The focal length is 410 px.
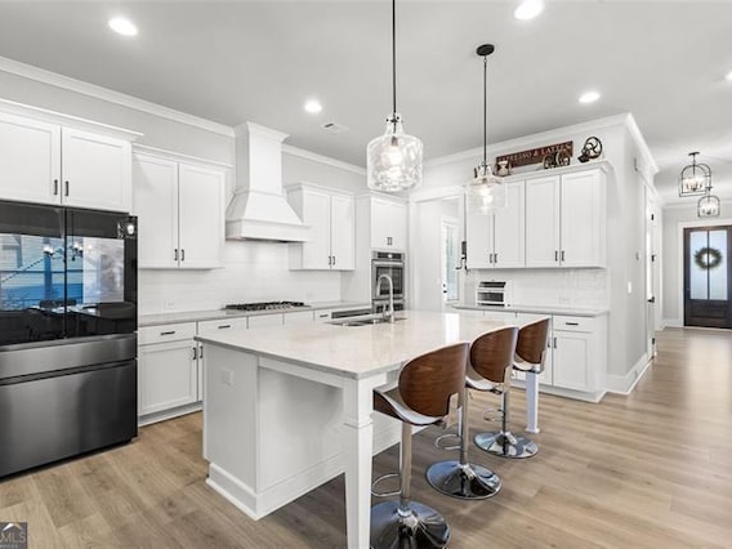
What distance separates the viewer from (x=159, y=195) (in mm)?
3762

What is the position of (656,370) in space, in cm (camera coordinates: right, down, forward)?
(381, 126, 542)

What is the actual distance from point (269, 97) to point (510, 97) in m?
2.26

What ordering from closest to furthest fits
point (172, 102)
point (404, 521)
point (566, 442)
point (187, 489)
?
point (404, 521), point (187, 489), point (566, 442), point (172, 102)

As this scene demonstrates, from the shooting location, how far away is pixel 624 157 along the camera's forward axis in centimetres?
441

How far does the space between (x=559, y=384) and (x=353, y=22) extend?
3.81 metres

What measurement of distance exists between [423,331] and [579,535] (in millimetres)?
1301

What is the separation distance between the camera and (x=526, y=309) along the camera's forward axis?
4478 millimetres

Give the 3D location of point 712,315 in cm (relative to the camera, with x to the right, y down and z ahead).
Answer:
(766, 90, 916)

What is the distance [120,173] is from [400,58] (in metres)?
2.32

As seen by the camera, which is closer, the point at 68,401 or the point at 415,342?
the point at 415,342

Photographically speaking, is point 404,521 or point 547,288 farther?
point 547,288

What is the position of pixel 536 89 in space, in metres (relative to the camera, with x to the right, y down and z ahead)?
(1.54, -1.67, 3.70)

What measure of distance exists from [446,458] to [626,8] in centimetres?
313

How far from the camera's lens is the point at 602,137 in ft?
14.7

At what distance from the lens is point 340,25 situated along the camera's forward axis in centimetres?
271

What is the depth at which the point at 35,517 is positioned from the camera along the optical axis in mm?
2149

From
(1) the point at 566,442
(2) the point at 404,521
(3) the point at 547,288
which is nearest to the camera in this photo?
(2) the point at 404,521

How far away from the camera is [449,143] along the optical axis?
5.22m

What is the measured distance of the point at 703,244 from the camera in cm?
927

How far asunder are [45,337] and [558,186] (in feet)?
15.7

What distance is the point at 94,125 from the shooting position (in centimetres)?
297

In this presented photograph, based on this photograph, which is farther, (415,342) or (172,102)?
(172,102)
